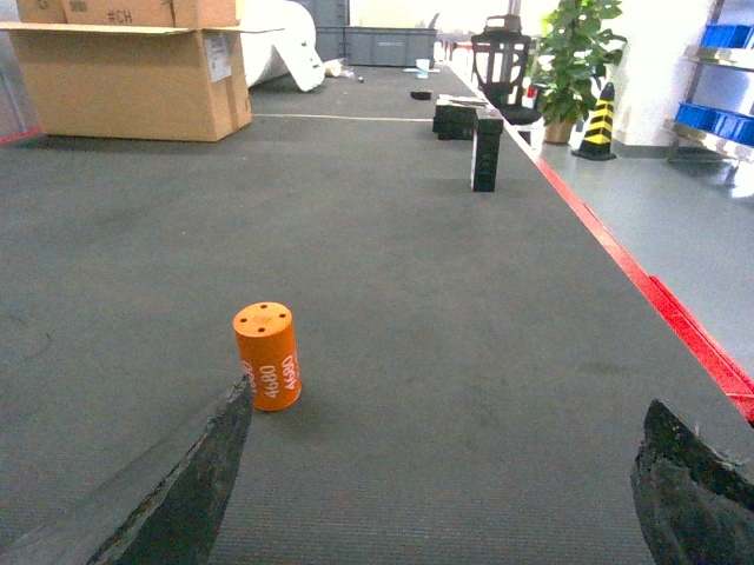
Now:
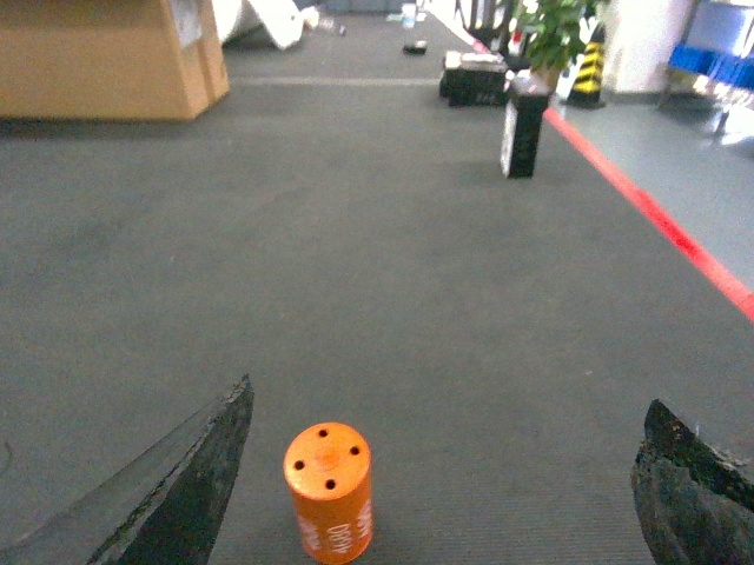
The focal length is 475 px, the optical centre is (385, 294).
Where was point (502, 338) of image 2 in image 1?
[431, 293]
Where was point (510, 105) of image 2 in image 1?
[475, 130]
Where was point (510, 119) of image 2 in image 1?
[475, 142]
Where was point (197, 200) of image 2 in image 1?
[210, 196]
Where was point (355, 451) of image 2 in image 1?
[282, 315]
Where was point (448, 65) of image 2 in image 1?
[438, 103]
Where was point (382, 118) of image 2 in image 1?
[378, 145]
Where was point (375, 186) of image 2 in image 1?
[358, 192]
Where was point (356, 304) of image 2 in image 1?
[322, 267]
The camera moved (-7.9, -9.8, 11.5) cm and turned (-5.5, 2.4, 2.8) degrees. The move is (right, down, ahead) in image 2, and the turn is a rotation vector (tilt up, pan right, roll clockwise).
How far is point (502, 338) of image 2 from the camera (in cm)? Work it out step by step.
Same point in image 1: (431, 293)
Lens distortion: small
With the camera's turn undone = (431, 293) rotated by (5.5, -2.4, -2.8) degrees = (410, 246)
Disparity in x = 410 - 502 = -92 px
Pixels from centre = 410 - 385 = 25 px
Depth = (focal length · move right - pixels from centre · move ahead) / disparity = (475 · (-7.9) - 25 · 11.5) / (-92) = (-3752.5 - 287.5) / (-92) = -4040 / (-92) = 43.9 cm
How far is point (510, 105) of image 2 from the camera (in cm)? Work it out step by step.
Same point in image 1: (475, 130)
Lens distortion: small
With the camera's turn undone = (475, 130) rotated by (5.5, -2.4, -2.8) degrees = (448, 74)
Disparity in x = 448 - 510 = -62 px
Pixels from centre = 448 - 385 = 63 px
Depth = (focal length · move right - pixels from centre · move ahead) / disparity = (475 · (-7.9) - 63 · 11.5) / (-62) = (-3752.5 - 724.5) / (-62) = -4477 / (-62) = 72.2 cm
